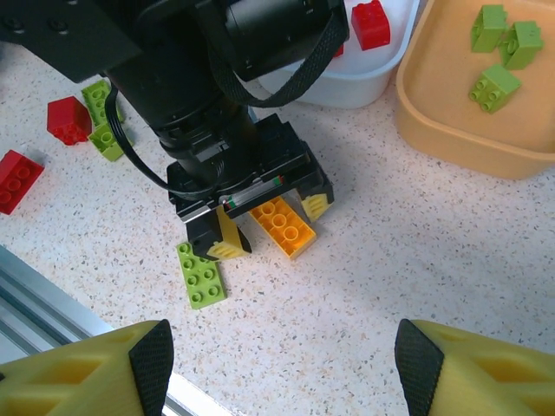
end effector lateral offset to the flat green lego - Left by 0.07 metres.
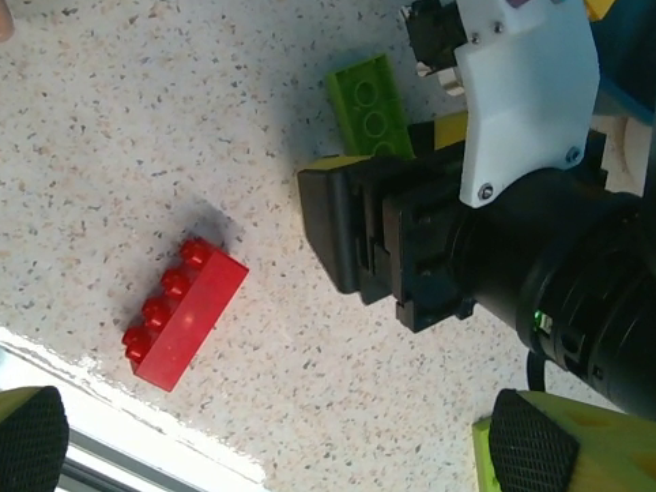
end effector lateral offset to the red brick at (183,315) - Left by 0.04 metres.
